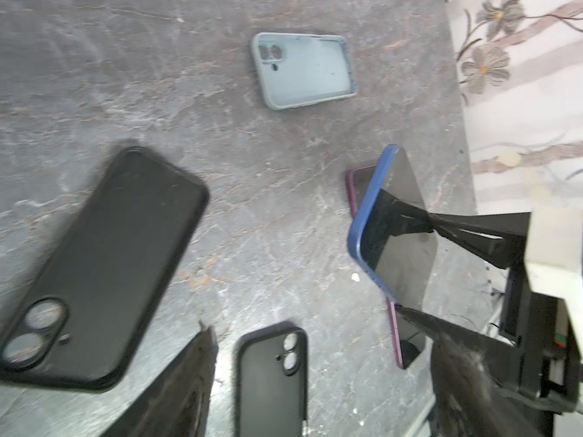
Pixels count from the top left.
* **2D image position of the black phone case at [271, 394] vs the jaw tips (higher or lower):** Lower.
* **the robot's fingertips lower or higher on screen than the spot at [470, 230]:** Lower.
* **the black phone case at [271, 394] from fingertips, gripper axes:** 4.8 centimetres left, 21.4 centimetres down, 10.4 centimetres forward.
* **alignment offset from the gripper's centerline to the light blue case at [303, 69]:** 1.9 centimetres left, 4.0 centimetres up.
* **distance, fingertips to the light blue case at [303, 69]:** 30.7 centimetres.
